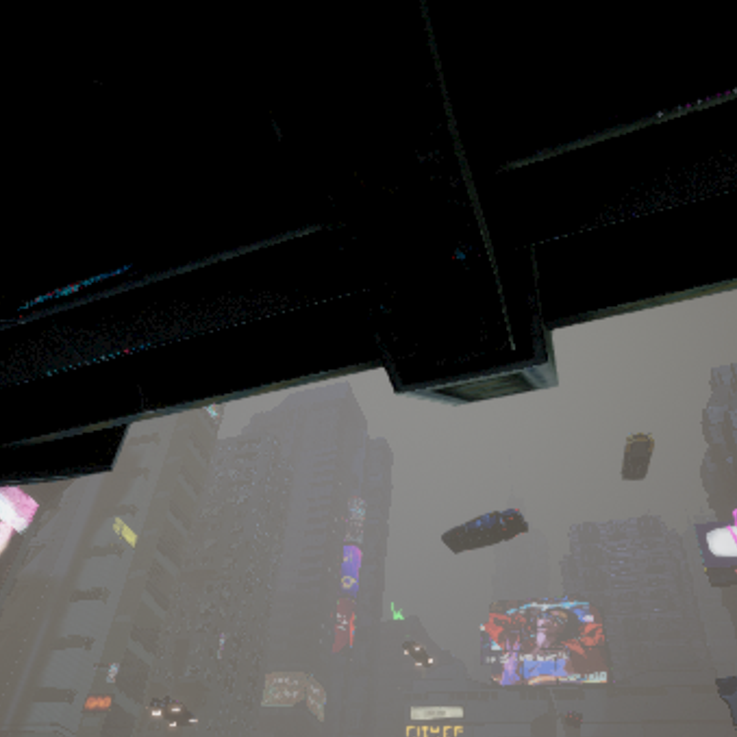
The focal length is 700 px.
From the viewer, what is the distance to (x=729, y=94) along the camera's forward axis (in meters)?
0.87

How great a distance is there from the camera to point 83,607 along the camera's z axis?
71.4 m

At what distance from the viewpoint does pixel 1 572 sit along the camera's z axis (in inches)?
2024

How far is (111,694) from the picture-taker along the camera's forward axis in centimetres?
6496

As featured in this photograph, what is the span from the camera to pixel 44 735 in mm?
60885

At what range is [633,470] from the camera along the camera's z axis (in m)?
50.6

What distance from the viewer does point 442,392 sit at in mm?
1357

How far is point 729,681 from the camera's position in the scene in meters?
36.4

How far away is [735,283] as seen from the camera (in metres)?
1.23
